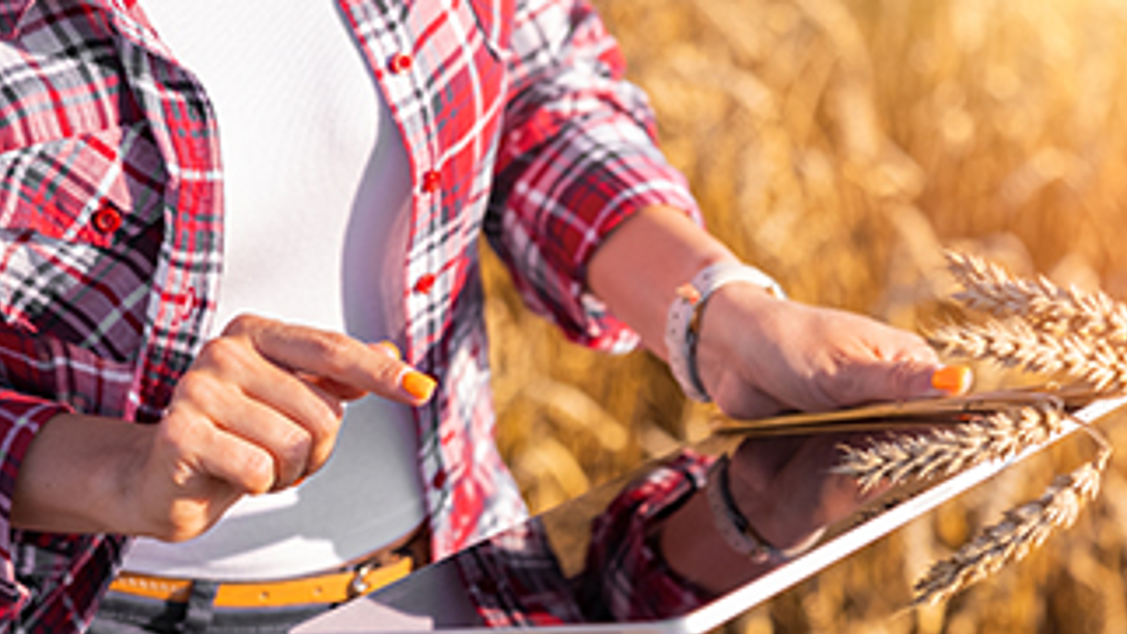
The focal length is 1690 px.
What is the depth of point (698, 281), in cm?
64.4
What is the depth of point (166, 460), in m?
0.492
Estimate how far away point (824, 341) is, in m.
0.597
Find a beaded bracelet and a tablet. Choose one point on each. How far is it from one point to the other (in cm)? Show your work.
Beaded bracelet: at (694, 320), depth: about 64.1 cm
Tablet: at (680, 534), depth: about 54.6 cm
Gap in the image plane: about 7.4 cm
Depth gap = 64.1 - 54.6 = 9.5 cm
Straight-line distance = sqrt(gap in the image plane^2 + depth gap^2) = sqrt(7.4^2 + 9.5^2) = 12.0 cm
